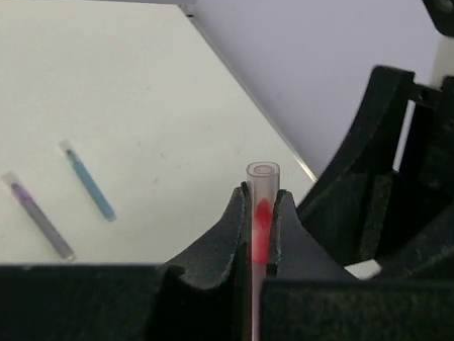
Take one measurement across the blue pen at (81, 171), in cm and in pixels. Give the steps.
Physical size ≈ 12.2 cm
Endpoints: (62, 141), (113, 220)
Apparent size = √((113 − 62)² + (220 − 141)²) = 94 px
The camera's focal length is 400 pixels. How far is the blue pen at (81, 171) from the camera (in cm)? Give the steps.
Distance from the camera = focal length × physical size ÷ apparent size = 400 × 12.2 ÷ 94 = 51.9 cm
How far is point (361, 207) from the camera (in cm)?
19.0
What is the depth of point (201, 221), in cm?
56.1
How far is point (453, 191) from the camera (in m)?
0.169
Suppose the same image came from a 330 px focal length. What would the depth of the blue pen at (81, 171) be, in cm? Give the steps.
Distance from the camera = focal length × physical size ÷ apparent size = 330 × 12.2 ÷ 94 = 42.8 cm
